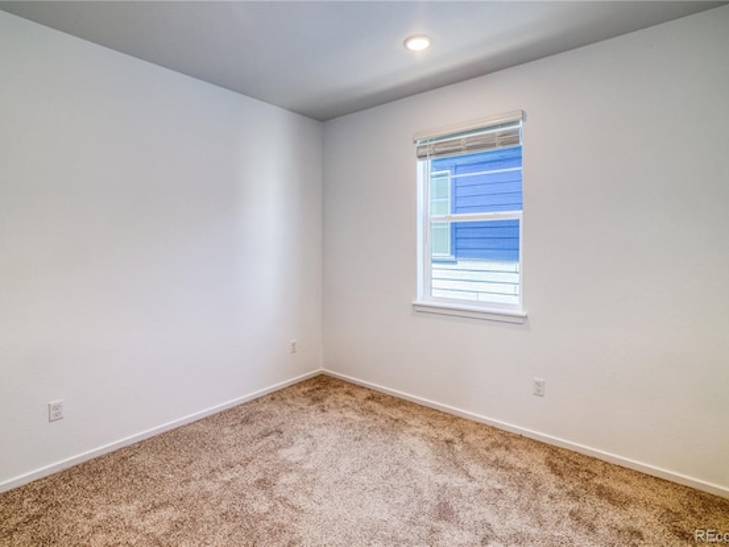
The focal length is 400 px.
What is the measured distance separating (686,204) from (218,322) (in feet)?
10.1

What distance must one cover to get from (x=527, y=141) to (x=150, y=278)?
106 inches

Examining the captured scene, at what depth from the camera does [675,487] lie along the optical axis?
216 cm

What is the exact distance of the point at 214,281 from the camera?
3.05 meters

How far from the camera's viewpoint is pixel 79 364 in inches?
92.8

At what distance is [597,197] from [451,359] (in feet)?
4.92

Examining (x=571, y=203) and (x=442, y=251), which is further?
(x=442, y=251)

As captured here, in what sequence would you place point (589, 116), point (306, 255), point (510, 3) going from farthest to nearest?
point (306, 255) > point (589, 116) > point (510, 3)

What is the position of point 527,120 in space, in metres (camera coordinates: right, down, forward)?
(1.08, -1.01, 2.65)

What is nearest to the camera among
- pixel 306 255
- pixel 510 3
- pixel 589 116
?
pixel 510 3

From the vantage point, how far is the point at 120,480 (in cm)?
219

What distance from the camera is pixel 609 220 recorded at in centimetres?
237

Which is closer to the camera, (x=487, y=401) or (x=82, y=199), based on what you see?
(x=82, y=199)

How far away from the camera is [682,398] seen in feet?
7.17

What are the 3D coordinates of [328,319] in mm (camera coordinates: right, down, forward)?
(-354, 456, 3930)

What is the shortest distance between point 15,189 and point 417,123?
2.64m

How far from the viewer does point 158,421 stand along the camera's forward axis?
2.75 meters

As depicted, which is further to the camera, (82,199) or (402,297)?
(402,297)

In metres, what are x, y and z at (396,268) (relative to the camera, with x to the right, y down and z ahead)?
(0.27, -0.04, 3.40)

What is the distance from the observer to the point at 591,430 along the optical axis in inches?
97.7

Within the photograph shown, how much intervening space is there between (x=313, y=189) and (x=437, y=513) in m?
2.86

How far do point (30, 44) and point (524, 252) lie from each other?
314 cm

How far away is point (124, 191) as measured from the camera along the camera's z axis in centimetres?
252
